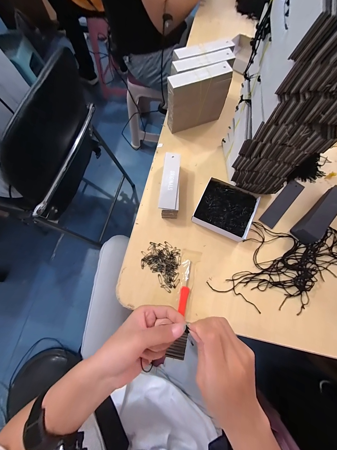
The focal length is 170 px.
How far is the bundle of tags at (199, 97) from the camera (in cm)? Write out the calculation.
Edge pixels: (227, 62), (171, 133)
Actual size ≈ 19.7 cm
Size in the image = sqrt((227 - 171)^2 + (133 - 62)^2) = 90 px
Depth = focal length * actual size / size in the image = 170 * 19.7 / 90 = 37.2 cm
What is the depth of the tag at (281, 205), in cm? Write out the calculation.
Edge pixels: (298, 182), (265, 225)
Actual size ≈ 11.3 cm
Size in the image = sqrt((298 - 265)^2 + (225 - 182)^2) = 54 px
Depth = focal length * actual size / size in the image = 170 * 11.3 / 54 = 35.6 cm
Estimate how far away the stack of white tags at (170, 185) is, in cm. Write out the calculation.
Edge pixels: (170, 152), (167, 218)
Actual size ≈ 13.5 cm
Size in the image = sqrt((170 - 167)^2 + (218 - 152)^2) = 66 px
Depth = focal length * actual size / size in the image = 170 * 13.5 / 66 = 34.8 cm
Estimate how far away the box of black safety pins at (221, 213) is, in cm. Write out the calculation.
Edge pixels: (200, 198), (252, 221)
Actual size ≈ 11.3 cm
Size in the image = sqrt((252 - 200)^2 + (221 - 198)^2) = 57 px
Depth = focal length * actual size / size in the image = 170 * 11.3 / 57 = 33.7 cm
